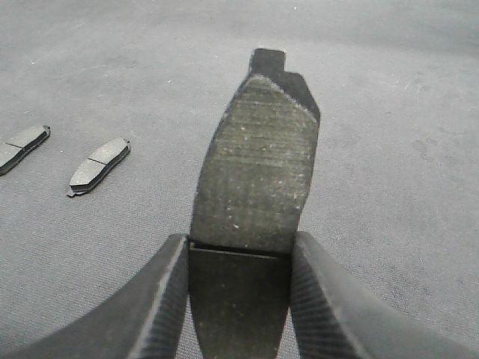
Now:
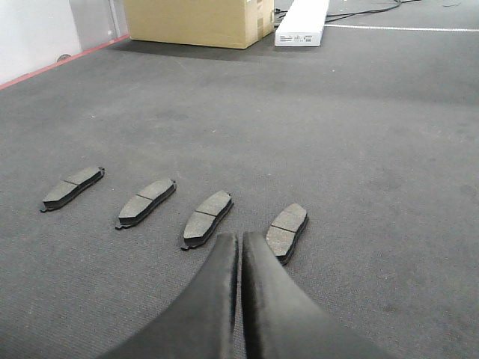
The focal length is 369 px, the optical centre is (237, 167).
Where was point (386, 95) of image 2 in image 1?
[348, 38]
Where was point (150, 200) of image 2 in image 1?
[102, 164]
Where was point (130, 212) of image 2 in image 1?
[82, 178]
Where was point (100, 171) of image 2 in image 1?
[46, 131]
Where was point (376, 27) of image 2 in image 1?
out of view
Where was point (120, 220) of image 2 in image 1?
[71, 187]
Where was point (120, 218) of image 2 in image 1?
[72, 185]
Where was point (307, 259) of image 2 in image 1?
hidden
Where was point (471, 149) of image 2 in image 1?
[426, 101]
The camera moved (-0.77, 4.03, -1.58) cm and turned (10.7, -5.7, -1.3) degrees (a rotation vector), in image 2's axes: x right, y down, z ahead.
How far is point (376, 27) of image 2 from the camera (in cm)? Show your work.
In image 1: out of view, so can't triangulate
Estimated depth ≈ 131.6 cm
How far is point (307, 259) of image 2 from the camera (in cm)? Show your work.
In image 1: hidden, so can't triangulate
Estimated depth ≈ 42.5 cm
